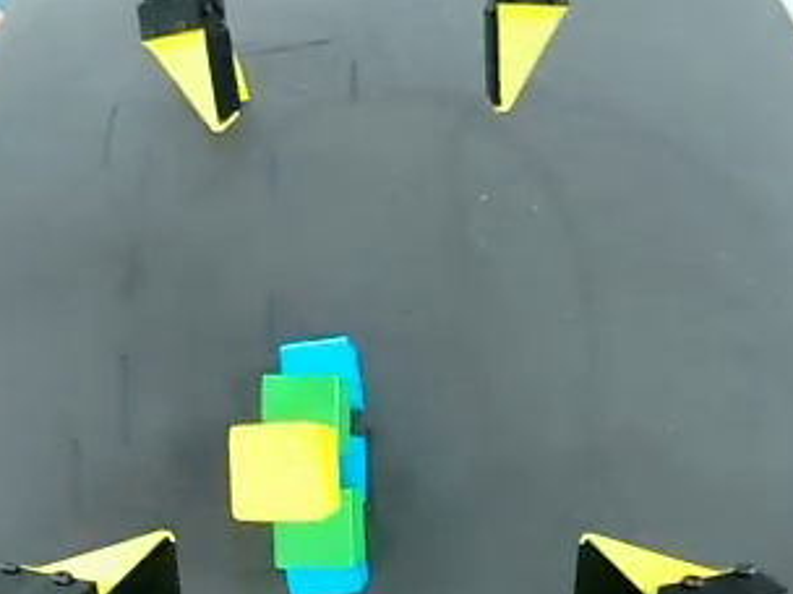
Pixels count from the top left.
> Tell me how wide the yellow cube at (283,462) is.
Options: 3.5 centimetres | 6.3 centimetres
3.5 centimetres
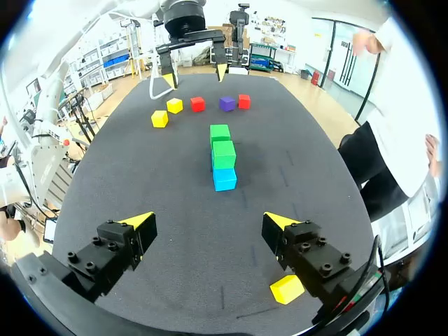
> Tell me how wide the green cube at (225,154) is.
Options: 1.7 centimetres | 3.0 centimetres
3.0 centimetres
